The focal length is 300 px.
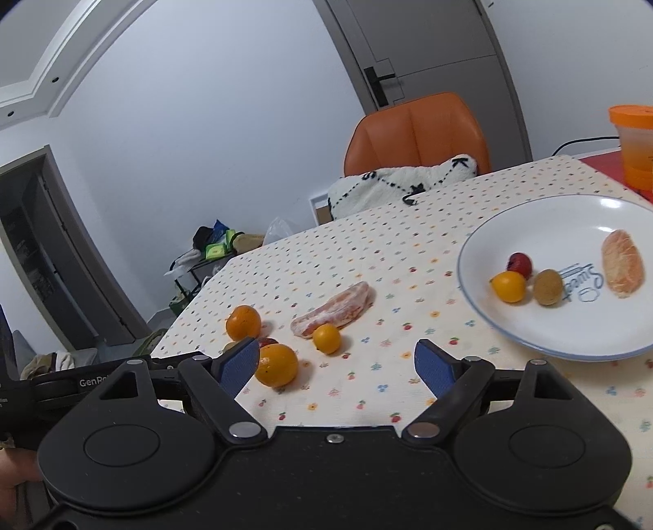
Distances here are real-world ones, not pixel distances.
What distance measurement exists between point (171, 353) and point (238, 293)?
13.9 centimetres

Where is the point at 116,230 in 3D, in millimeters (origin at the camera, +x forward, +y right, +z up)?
(2128, -1888, 335)

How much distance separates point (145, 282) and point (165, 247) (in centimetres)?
52.1

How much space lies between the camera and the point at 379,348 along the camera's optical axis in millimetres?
236

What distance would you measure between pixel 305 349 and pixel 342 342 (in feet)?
0.121

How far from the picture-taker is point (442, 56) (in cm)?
125.1

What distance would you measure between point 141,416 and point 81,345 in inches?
146.50

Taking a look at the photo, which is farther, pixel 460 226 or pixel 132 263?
pixel 132 263

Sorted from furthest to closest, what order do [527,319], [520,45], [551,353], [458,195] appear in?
[520,45] → [458,195] → [527,319] → [551,353]

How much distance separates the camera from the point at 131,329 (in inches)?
93.38

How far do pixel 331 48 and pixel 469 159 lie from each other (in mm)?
1154

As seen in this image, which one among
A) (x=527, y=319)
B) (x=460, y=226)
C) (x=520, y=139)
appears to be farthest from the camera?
(x=520, y=139)

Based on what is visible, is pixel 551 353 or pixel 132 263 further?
pixel 132 263

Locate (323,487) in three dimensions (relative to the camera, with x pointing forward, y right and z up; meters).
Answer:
(0.042, -0.002, -0.037)

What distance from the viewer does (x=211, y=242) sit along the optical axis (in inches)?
72.77

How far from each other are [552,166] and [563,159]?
4.6 centimetres

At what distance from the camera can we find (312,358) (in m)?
0.257

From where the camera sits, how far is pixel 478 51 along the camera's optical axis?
1.195 m

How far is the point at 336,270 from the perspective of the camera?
1.259ft

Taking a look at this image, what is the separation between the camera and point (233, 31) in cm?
130.8

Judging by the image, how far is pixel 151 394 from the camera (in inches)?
2.51

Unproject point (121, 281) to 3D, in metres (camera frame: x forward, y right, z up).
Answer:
(2.232, -1.912, -0.105)
